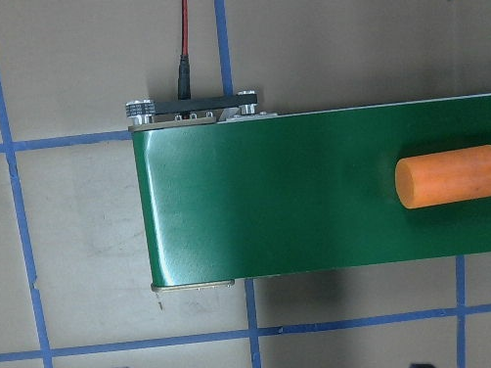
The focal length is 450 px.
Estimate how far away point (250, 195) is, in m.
0.421
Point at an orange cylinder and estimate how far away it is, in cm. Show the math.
Pixel: (469, 172)
Endpoints: (447, 152), (455, 201)
Span in pixels = sqrt((455 - 447)^2 + (201 - 152)^2) = 50 px
Actual span: about 4.4 cm
Depth = focal length * actual span / span in pixels = 450 * 4.4 / 50 = 39.6 cm
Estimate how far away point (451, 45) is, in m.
0.471
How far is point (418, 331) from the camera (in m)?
0.524
